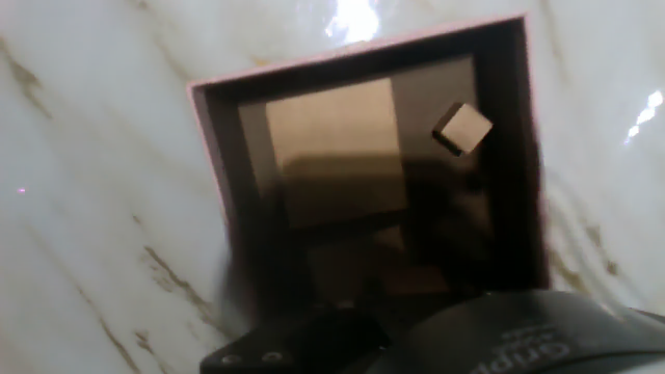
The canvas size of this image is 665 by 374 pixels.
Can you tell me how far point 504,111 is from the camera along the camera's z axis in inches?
9.33

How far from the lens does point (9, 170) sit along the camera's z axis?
11.06 inches

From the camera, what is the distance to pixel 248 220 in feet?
0.810

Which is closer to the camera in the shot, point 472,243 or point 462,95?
point 462,95

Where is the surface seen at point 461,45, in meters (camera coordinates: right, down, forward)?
(0.067, -0.078, 0.256)

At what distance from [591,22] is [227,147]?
215 millimetres

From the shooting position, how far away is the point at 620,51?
271 mm

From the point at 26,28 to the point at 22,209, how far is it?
4.19 inches

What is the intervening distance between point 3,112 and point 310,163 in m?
0.192

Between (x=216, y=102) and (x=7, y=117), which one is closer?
(x=216, y=102)

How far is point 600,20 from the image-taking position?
0.875ft

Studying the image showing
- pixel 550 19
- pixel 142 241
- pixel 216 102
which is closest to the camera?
pixel 216 102

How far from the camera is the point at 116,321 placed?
1.003 ft

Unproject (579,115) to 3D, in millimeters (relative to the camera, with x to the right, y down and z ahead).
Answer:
(142, -43, 280)

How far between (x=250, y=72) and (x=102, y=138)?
0.421ft

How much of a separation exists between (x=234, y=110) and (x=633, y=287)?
0.277 metres

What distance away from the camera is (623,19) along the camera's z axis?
10.50 inches

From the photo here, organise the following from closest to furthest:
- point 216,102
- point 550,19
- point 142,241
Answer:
point 216,102, point 550,19, point 142,241

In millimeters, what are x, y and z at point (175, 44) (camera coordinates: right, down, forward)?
(-92, -82, 266)

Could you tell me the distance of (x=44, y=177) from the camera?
0.926ft

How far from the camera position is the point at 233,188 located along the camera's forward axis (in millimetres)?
231

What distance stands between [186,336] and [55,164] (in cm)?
13.3

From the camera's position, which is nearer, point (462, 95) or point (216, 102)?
point (216, 102)
